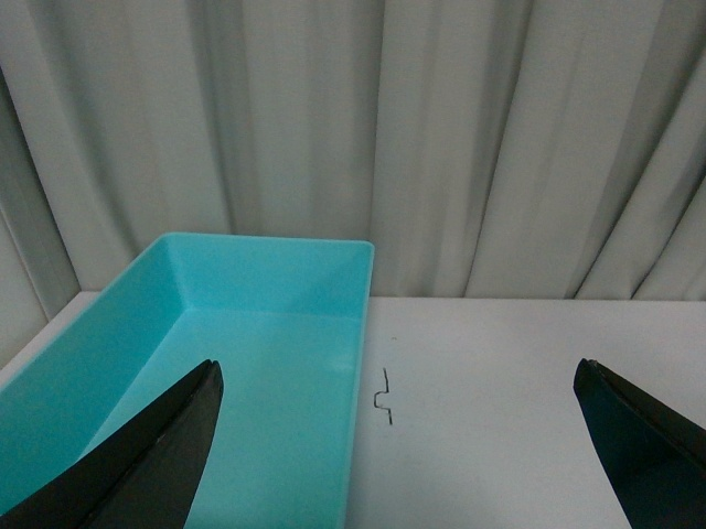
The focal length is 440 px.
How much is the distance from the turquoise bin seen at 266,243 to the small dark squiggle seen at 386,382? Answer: About 20.2 centimetres.
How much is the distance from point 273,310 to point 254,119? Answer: About 22.4 centimetres.
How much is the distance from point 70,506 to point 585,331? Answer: About 57.4 centimetres.
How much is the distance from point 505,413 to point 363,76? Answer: About 35.6 centimetres.
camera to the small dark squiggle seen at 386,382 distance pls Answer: About 45.4 centimetres.
